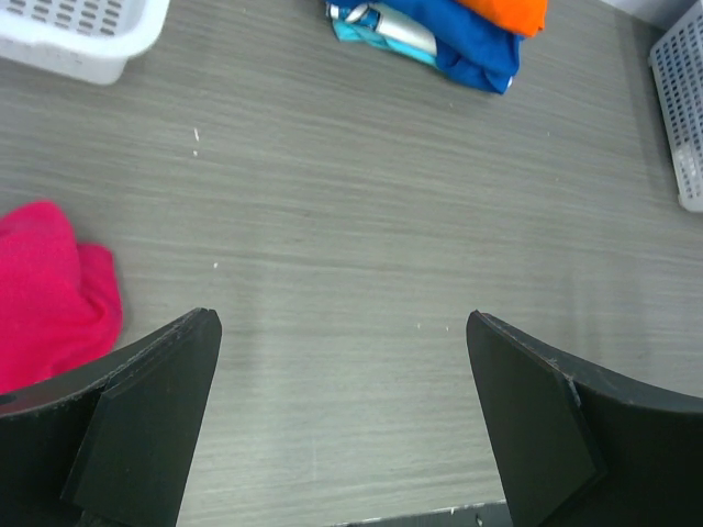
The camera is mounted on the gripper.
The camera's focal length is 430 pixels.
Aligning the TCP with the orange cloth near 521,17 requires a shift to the right.
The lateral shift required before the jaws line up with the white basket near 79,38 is 16.0 cm to the left.
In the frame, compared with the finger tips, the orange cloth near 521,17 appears higher.
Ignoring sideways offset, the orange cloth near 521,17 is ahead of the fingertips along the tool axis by 38.4 cm.
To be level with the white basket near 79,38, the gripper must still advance 19.0 cm.
